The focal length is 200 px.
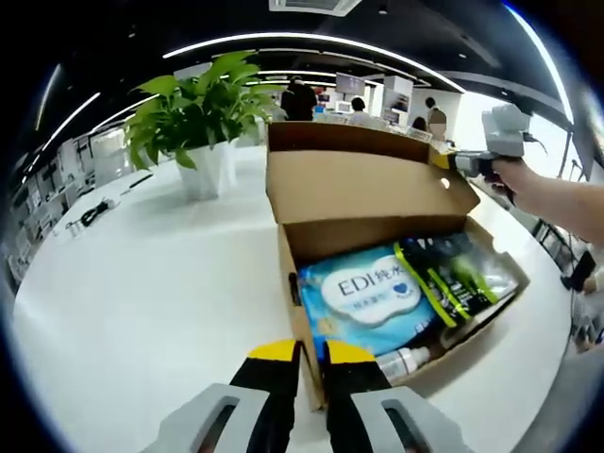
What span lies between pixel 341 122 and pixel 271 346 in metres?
2.266

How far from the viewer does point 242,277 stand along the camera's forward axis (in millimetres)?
248

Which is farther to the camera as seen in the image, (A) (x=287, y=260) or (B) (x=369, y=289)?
(B) (x=369, y=289)

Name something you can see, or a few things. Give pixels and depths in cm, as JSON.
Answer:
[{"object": "dark green-striped pouch", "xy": [453, 274], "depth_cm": 18.2}, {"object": "white pot", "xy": [209, 172], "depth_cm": 37.2}, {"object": "white table", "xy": [142, 283], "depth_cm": 21.6}, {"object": "brown cardboard shoe box", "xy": [300, 326], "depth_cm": 11.3}]

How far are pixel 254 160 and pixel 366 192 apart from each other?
0.559 metres

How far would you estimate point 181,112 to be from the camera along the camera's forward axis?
25.7cm

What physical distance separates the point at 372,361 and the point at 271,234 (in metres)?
0.269

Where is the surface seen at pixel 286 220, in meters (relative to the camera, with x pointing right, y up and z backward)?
(-0.024, 0.026, -0.188)

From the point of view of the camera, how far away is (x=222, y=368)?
0.511 ft

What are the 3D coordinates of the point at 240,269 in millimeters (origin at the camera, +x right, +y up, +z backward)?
(-98, -30, -260)

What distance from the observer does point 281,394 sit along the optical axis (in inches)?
2.39

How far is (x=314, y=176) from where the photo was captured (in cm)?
22.4

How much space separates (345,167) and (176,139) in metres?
0.328

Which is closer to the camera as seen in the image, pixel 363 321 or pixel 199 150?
pixel 363 321

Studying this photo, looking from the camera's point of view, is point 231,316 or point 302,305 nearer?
point 302,305

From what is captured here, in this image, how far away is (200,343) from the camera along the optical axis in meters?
0.173

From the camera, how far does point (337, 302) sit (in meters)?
0.185

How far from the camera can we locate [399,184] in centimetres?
24.6
